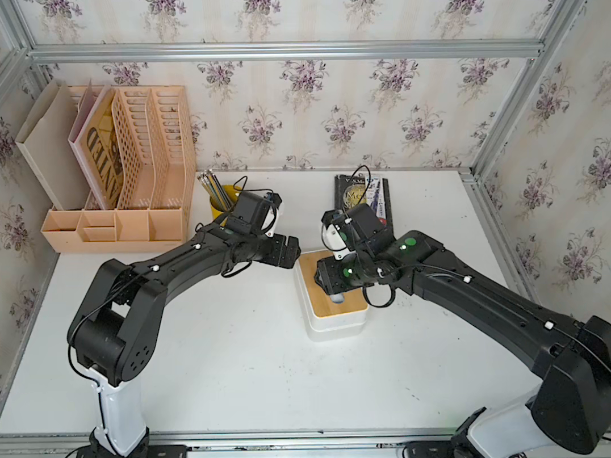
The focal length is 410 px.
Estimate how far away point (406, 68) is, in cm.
103.9
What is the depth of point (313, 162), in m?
1.255
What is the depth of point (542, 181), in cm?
101.7
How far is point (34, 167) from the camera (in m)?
0.902
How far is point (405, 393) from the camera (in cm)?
83.9
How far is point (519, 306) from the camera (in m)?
0.478
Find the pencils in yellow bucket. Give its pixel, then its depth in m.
(213, 188), 0.988 m
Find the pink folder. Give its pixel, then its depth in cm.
(92, 97), 103.7 cm
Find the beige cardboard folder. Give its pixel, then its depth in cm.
(44, 131), 88.8 cm
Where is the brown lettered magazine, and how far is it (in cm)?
(99, 135), 95.4 cm
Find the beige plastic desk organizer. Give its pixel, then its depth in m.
(138, 142), 1.170 m
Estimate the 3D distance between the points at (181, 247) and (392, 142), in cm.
80.7
